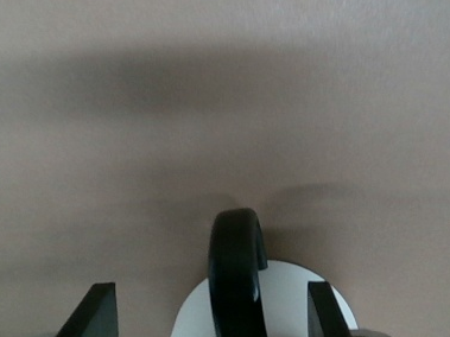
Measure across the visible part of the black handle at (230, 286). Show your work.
Real size ≈ 1.5 cm
Edges: (209, 287), (259, 285)
Size in the image = √((259 − 209)² + (287 − 285)²) = 50 px
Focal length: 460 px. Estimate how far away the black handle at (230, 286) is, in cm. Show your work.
Depth = focal length × real size / size in the image = 460 × 1.5 / 50 = 13.8 cm
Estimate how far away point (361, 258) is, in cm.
21.4
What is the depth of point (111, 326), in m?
0.148
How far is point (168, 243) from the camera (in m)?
0.217
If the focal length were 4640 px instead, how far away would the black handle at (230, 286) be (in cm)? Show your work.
Depth = focal length × real size / size in the image = 4640 × 1.5 / 50 = 139.2 cm
